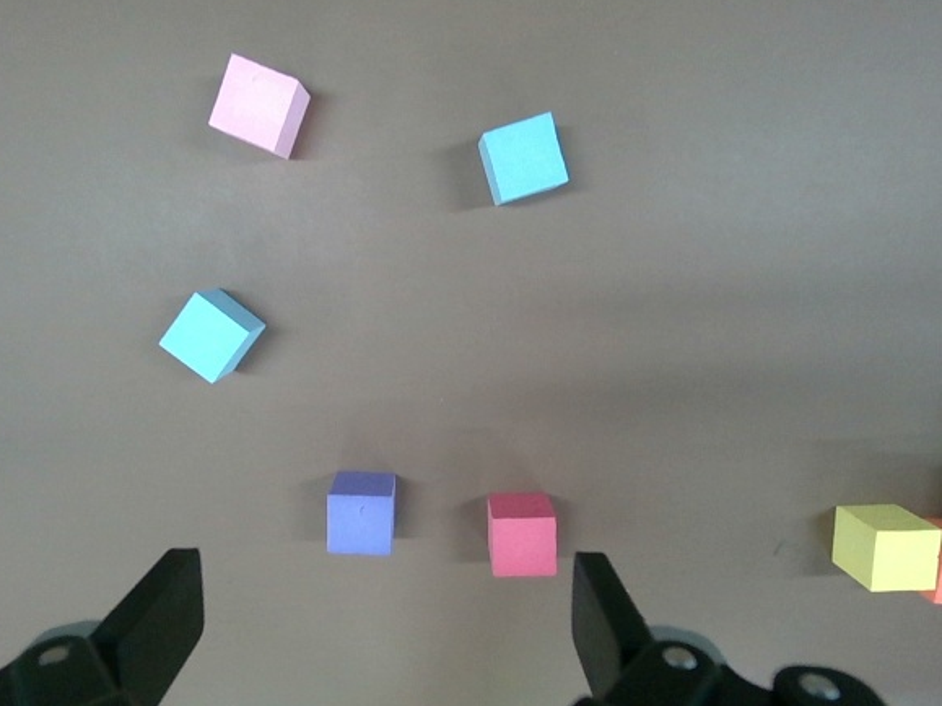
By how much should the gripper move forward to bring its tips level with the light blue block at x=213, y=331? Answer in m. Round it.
0.40 m
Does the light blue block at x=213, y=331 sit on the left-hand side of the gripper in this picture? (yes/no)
Yes
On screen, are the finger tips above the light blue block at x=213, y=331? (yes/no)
No
